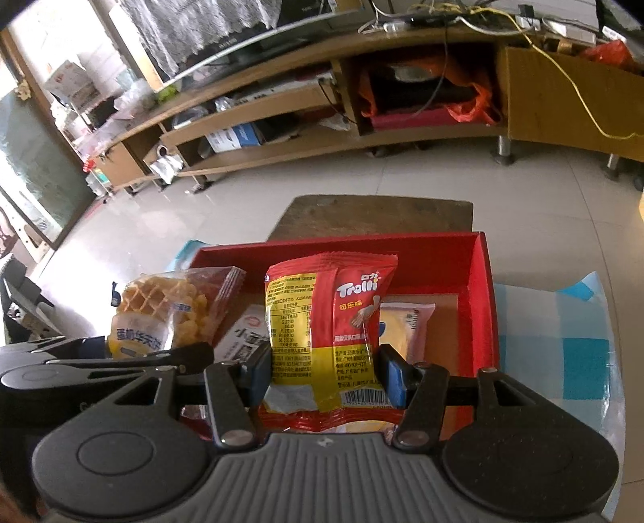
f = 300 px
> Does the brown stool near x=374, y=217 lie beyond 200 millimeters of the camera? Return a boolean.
true
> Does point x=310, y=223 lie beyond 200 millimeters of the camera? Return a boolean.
true
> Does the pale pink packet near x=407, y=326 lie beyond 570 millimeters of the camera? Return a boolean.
false
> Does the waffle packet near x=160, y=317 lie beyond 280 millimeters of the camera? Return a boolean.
false
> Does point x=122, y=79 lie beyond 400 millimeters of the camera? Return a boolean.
true
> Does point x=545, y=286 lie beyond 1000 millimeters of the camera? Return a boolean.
false
